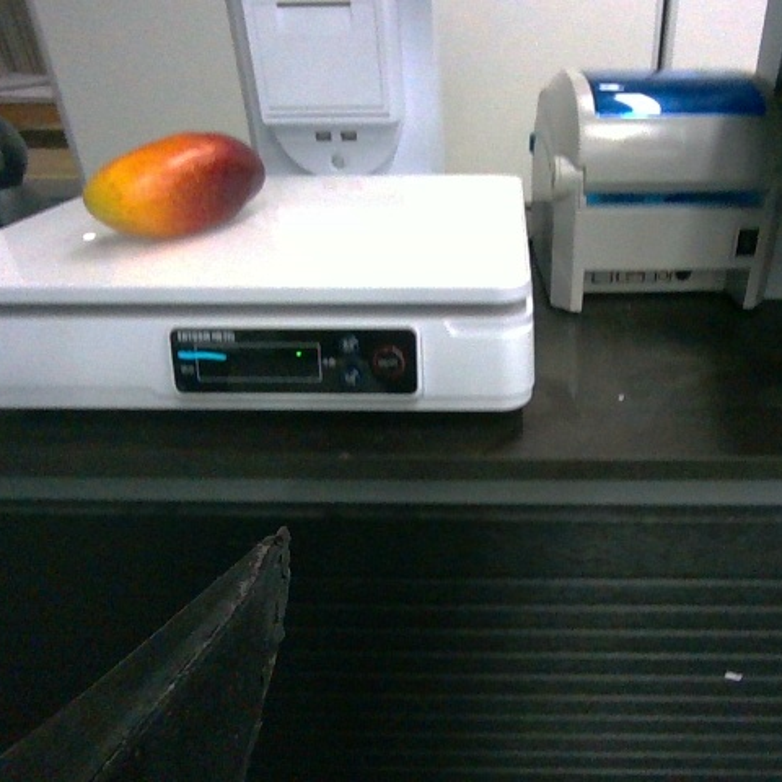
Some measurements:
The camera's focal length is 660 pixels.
**Estimate the distance from the fingertips to the white-and-blue printer @ (658,183). Report lengths in centimetres. Return JSON.**
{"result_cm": 43.4}

